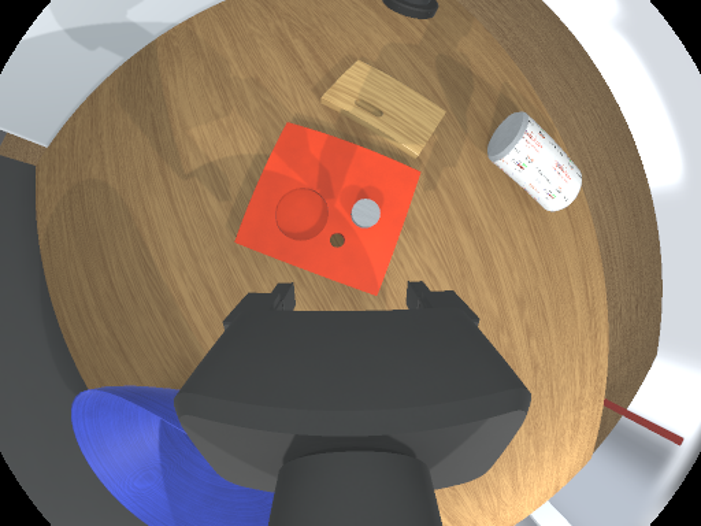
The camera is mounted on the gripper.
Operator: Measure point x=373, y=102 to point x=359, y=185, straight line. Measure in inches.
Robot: 3.9
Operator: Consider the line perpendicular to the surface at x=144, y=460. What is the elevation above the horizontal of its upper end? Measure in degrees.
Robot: 30
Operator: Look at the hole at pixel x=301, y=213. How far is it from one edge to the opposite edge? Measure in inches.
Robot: 2.0
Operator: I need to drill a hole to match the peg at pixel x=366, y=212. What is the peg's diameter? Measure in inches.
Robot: 1.0
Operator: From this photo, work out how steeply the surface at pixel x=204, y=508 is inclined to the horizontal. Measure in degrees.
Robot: 61
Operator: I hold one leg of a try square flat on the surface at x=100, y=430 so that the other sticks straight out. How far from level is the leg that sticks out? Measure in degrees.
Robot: 24
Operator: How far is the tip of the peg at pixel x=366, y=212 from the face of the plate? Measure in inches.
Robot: 0.4
